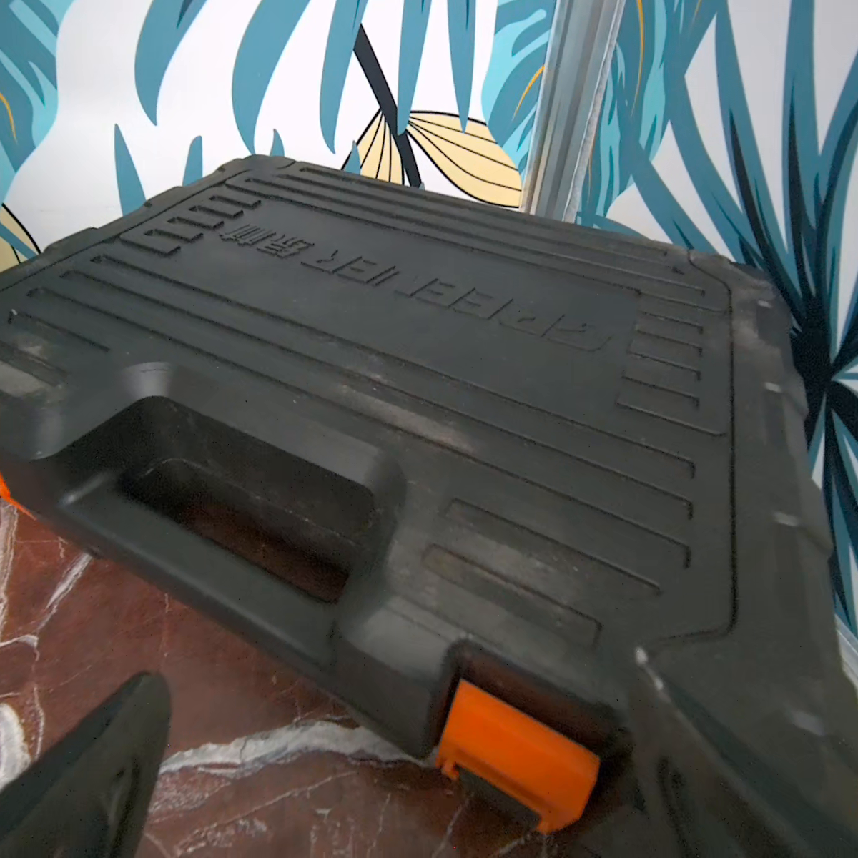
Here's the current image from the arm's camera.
how far away is the black case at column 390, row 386 from the camera in this shot
Report lengths in mm. -> 185
To get my fingers lined up with the black case, which way and how far do I move sideways (mm)? -> 3 to the left
Gripper-frame vertical error to the black case (mm)? -> 17 up
